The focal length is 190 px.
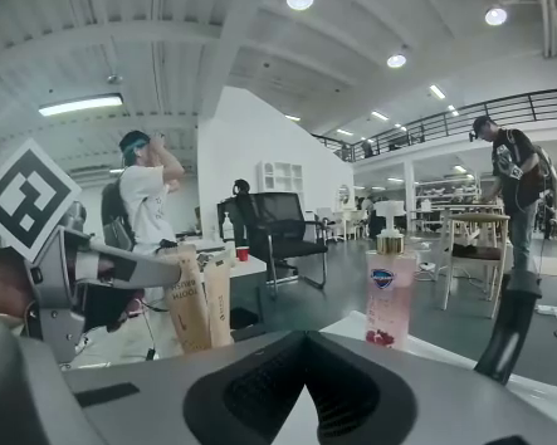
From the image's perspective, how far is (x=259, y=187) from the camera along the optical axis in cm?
380.5

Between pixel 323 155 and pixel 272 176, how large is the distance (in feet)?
5.19

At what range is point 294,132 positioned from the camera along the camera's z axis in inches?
165.76

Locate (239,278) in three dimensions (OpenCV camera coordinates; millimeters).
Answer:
(-193, 268, 902)

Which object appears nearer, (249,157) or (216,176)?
(216,176)

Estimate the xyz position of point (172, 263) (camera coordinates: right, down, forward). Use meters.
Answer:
(-0.113, 0.041, 0.192)

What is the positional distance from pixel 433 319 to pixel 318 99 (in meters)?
8.10

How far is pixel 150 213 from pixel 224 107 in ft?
10.96

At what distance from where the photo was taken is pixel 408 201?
15.898 feet

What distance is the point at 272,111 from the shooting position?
3999 mm

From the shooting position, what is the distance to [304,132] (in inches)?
170.92

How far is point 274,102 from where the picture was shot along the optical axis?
6636mm

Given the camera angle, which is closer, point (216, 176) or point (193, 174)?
point (216, 176)

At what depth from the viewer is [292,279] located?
204.0cm

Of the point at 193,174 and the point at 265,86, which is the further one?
the point at 265,86

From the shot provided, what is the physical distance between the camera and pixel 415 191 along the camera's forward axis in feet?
15.79

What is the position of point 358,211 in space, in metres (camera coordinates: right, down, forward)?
(2.050, -0.297, 4.596)

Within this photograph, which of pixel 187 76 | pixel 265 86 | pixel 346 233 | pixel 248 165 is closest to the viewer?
pixel 187 76

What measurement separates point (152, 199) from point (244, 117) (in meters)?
3.35

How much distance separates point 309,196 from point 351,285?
2828 mm

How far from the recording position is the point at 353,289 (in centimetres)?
160.9

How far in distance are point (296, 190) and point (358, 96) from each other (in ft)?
15.85

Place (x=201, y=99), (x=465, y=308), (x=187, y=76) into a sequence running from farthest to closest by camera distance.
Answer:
1. (x=201, y=99)
2. (x=187, y=76)
3. (x=465, y=308)
